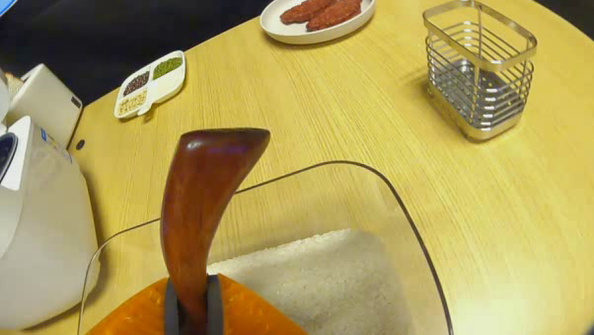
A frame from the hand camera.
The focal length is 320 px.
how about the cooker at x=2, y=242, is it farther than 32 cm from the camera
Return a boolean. false
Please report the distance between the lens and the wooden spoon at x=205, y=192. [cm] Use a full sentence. Relative to the camera, the wooden spoon at x=205, y=192 sits at a depth of 9.4 cm.
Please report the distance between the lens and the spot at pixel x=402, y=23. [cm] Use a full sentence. From the lens, the spot at pixel x=402, y=23 is about 40.1 cm away.
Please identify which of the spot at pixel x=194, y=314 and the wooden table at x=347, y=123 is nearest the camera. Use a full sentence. The spot at pixel x=194, y=314 and the wooden table at x=347, y=123 differ in depth, and the closer of them is the spot at pixel x=194, y=314.
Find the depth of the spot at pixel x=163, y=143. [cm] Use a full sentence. The spot at pixel x=163, y=143 has a depth from the camera of 40.8 cm.
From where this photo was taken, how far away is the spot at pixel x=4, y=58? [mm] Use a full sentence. The spot at pixel x=4, y=58 sits 465 mm from the camera.
